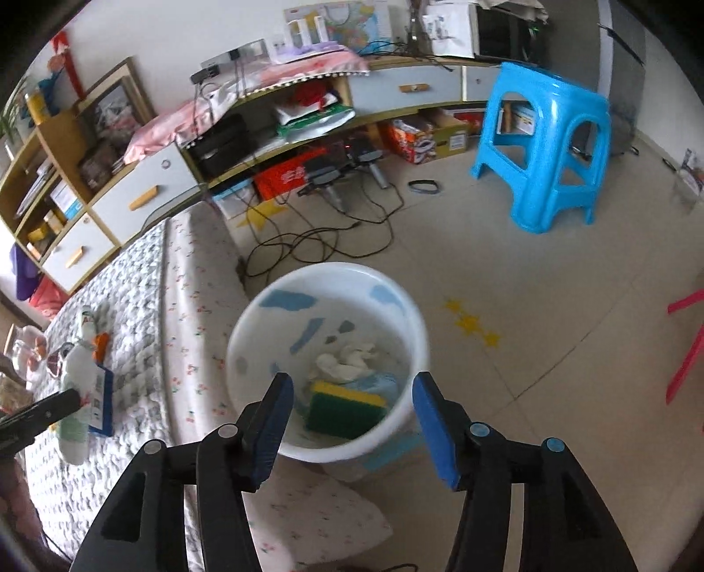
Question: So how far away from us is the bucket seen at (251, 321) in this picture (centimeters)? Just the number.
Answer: 27

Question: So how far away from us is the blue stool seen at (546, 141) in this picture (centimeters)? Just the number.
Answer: 45

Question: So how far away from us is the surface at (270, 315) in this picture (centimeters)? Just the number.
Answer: 28

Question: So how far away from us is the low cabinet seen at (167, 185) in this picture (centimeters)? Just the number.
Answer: 63

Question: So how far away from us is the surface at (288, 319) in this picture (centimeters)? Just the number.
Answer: 31

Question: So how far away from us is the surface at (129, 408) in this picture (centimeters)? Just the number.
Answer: 22

